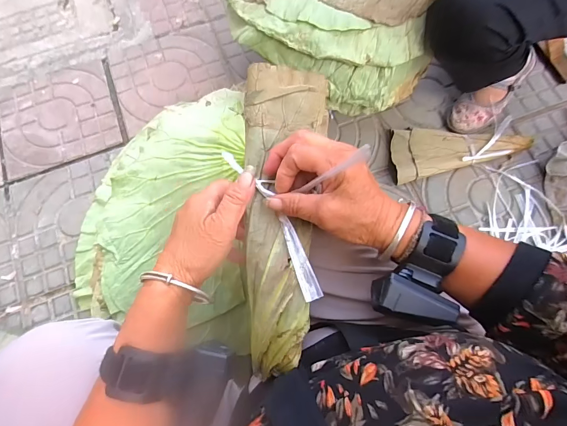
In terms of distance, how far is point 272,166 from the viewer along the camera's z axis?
319 millimetres

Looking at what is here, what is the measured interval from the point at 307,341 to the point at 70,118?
86.0 cm

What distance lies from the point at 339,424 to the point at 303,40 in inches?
21.32

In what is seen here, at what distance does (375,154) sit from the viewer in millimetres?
816

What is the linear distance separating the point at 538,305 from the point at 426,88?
0.708 m

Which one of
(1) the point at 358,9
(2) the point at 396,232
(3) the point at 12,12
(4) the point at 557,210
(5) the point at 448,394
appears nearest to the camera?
(5) the point at 448,394

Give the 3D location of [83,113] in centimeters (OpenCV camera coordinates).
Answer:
(-51.5, -25.7, 87.1)

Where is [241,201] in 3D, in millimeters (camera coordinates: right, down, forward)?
(-37, -10, 298)

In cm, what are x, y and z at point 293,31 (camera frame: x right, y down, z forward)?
(1.6, -29.8, 55.6)

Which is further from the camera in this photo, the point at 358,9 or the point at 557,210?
the point at 557,210

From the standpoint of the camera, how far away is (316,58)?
22.43 inches

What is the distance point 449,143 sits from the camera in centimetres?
76.5

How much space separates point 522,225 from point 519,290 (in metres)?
0.566

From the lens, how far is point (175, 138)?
0.629 meters

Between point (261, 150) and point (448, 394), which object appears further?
point (261, 150)

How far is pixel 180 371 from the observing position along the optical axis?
0.264 m

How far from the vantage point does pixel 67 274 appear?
74.9 centimetres

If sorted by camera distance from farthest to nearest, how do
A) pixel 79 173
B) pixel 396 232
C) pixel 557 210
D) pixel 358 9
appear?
pixel 79 173 > pixel 557 210 > pixel 358 9 > pixel 396 232

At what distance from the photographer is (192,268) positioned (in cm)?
27.9

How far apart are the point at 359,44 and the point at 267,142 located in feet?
1.116

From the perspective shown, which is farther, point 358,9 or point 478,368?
point 358,9

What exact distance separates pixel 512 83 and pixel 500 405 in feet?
2.434

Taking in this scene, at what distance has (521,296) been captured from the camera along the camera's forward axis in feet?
0.858
